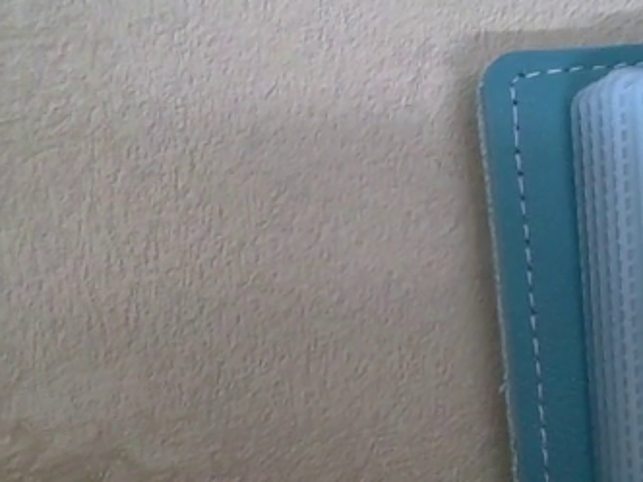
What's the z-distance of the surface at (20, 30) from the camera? Estimated at 9.4 centimetres.
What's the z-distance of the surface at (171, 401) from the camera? Estimated at 9.6 centimetres.
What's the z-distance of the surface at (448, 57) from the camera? Estimated at 10.2 centimetres.
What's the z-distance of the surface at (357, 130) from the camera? Estimated at 10.0 centimetres.
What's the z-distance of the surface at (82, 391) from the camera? Estimated at 9.5 centimetres.
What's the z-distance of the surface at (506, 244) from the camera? Estimated at 9.5 centimetres.
